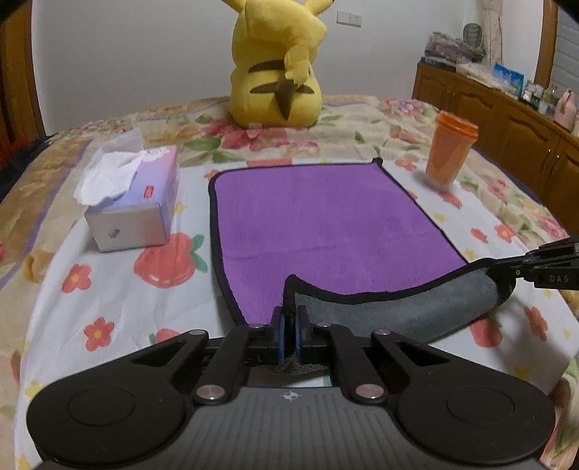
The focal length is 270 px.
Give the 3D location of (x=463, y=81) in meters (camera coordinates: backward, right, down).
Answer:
(-1.147, 1.043, -1.026)

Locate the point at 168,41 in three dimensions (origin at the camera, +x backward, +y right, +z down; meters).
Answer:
(-1.032, -0.688, -1.158)

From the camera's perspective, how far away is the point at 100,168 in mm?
249

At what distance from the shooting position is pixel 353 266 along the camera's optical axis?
0.893 feet

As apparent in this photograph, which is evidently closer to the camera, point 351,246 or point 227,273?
point 227,273

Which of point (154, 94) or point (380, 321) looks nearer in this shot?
point (380, 321)

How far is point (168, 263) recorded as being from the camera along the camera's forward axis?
0.255m

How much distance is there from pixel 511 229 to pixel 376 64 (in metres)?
1.625

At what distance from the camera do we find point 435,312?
20.4 centimetres

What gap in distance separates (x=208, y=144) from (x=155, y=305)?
40.9 centimetres

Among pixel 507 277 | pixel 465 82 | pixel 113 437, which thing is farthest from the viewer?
pixel 465 82

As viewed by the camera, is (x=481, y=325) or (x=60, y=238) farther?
(x=60, y=238)

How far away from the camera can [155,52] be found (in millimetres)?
1056

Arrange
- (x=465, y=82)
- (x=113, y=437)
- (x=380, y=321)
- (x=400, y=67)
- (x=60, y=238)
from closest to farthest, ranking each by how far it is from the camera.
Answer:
(x=113, y=437)
(x=380, y=321)
(x=60, y=238)
(x=465, y=82)
(x=400, y=67)

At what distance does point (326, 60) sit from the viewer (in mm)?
1386

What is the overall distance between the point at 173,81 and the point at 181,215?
140.9 cm

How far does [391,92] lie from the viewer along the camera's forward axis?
1619 mm

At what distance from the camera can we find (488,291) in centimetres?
21.8

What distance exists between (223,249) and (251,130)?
39.1 cm

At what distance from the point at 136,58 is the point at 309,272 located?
1617 millimetres

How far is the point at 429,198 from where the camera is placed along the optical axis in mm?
405

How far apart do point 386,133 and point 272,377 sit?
70.6 cm

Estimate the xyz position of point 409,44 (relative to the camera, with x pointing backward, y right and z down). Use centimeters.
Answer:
(-133.9, 82.0, -144.2)
